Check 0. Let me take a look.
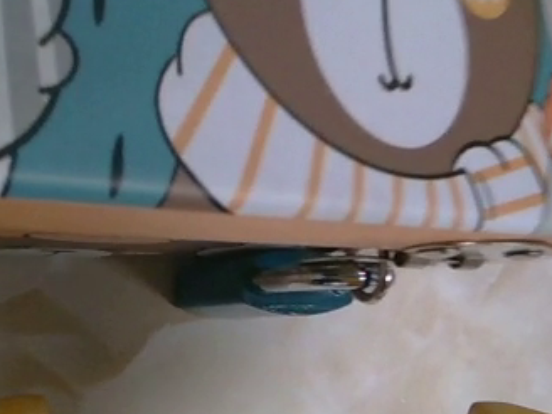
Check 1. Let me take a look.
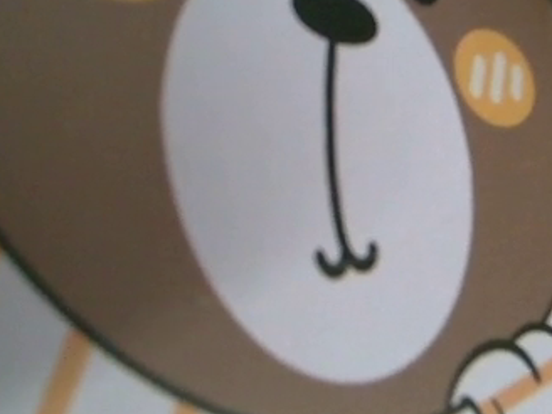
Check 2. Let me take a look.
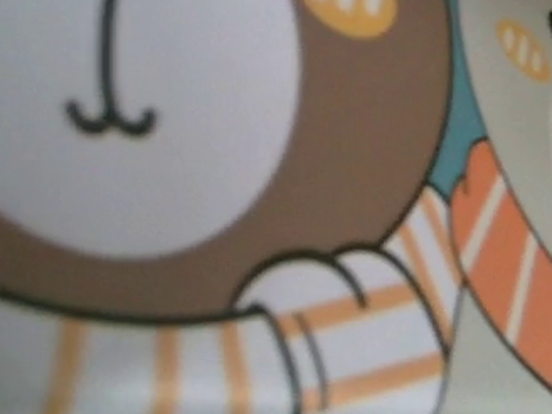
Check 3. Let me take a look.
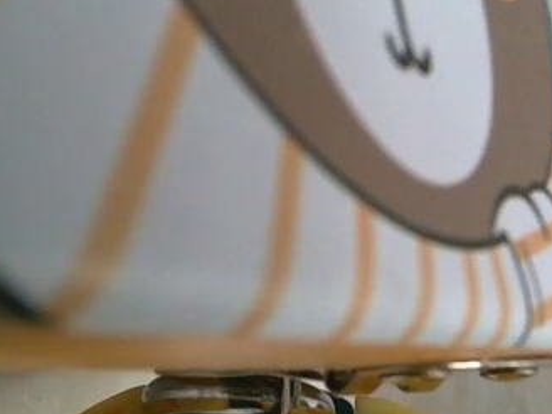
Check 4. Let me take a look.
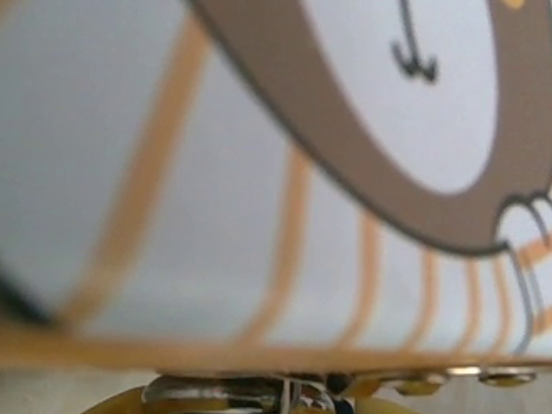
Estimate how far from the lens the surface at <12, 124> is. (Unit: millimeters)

40 millimetres

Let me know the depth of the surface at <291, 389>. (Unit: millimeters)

81 millimetres

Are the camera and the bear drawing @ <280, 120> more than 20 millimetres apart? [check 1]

yes

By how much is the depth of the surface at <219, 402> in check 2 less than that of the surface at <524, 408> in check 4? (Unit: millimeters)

226 millimetres

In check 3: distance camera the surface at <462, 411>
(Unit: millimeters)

219 millimetres

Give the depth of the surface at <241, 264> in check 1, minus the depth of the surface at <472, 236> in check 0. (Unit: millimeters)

-38 millimetres

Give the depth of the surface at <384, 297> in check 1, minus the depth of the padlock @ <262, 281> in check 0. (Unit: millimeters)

-61 millimetres

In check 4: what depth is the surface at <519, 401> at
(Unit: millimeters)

257 millimetres

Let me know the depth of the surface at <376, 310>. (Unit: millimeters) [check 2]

41 millimetres

